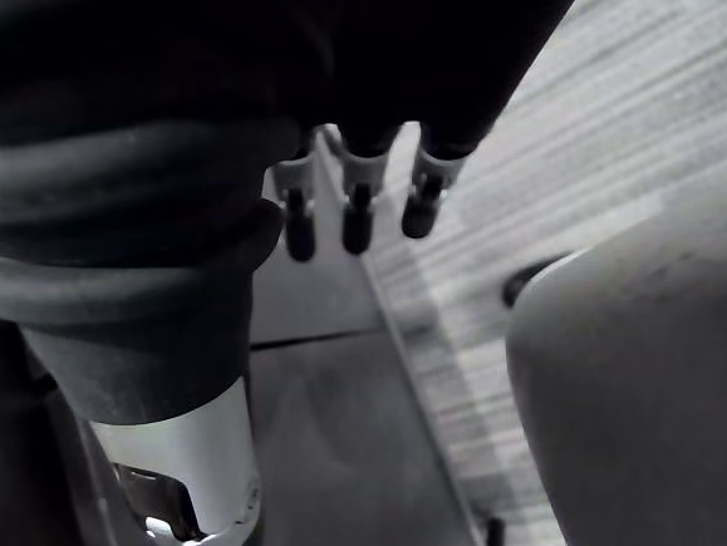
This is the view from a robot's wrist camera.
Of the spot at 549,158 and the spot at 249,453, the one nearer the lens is the spot at 249,453.
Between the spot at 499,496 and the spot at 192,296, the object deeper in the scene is the spot at 499,496.
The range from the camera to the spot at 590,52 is 53 centimetres.
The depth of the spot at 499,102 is 10 centimetres.
